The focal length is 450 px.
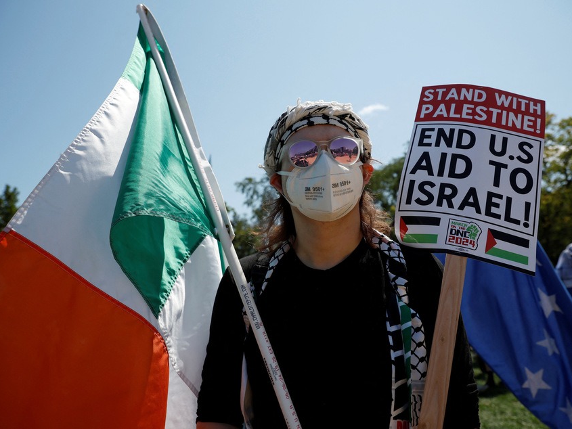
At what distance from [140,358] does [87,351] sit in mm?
254

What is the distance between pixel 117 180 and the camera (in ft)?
7.97

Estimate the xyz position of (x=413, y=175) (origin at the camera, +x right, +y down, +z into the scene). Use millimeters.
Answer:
(630, -192, 2238)

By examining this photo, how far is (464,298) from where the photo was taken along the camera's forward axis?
383cm

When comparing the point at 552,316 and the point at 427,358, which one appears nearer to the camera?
the point at 427,358

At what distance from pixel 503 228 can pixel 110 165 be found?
201 centimetres

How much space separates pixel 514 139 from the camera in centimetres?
222

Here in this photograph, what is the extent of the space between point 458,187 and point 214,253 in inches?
56.5

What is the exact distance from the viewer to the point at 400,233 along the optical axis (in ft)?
7.23

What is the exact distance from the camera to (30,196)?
223 cm

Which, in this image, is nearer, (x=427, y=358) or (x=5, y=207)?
(x=427, y=358)

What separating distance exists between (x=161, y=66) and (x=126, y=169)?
0.70 meters

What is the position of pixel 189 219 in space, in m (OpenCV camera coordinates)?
(-0.50, 0.03, 2.33)

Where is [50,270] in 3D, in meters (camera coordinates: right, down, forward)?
(-1.17, 0.28, 2.21)

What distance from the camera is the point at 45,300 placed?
2.17 m

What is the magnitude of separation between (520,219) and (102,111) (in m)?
2.22

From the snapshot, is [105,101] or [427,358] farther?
[105,101]

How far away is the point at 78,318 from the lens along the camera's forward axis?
7.25 feet

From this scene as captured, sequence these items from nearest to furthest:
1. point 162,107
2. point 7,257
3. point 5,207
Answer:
point 7,257, point 162,107, point 5,207

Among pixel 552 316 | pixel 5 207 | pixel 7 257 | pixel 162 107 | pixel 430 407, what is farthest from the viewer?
pixel 5 207

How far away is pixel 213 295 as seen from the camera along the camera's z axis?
2.64 meters

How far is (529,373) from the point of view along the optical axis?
356 cm

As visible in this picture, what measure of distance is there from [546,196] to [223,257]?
22.9 m
